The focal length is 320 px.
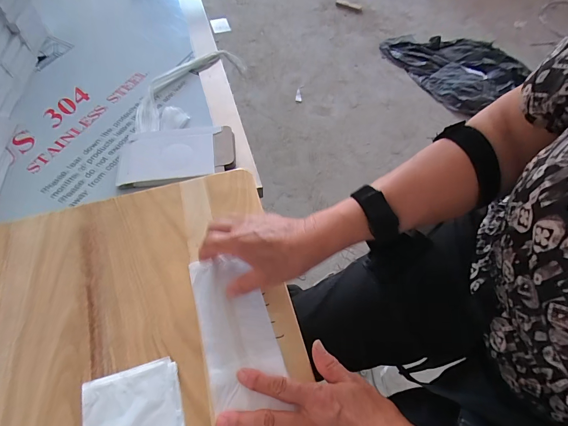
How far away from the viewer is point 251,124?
122.4 cm

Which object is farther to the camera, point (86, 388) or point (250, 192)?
point (250, 192)

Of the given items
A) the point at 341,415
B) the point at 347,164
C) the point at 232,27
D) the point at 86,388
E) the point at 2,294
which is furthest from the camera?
the point at 232,27

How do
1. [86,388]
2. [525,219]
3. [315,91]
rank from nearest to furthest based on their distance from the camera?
[525,219] → [86,388] → [315,91]

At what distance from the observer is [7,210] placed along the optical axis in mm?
477

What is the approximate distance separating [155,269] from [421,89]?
4.265 ft

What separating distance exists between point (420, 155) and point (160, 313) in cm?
31.9

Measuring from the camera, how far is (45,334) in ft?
1.114

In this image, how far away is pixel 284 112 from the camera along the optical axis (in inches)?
49.62

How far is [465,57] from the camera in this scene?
1.383 meters

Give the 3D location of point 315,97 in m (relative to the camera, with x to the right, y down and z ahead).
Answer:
(0.131, -0.477, 1.306)

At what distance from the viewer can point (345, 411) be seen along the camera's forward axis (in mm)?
275

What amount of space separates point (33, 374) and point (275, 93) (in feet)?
4.095

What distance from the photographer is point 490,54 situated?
4.438 ft

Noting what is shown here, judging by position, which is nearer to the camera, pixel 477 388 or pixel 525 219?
pixel 525 219

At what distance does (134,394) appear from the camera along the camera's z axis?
0.309m

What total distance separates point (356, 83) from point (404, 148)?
14.06 inches

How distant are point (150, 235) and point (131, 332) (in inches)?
4.55

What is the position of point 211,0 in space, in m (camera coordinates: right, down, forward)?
(-0.396, -1.156, 1.728)

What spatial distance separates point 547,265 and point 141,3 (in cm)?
100.5

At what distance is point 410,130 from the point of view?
1.182m

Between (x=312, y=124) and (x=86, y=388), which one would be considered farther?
(x=312, y=124)

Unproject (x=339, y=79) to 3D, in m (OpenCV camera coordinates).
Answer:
(0.234, -0.558, 1.331)
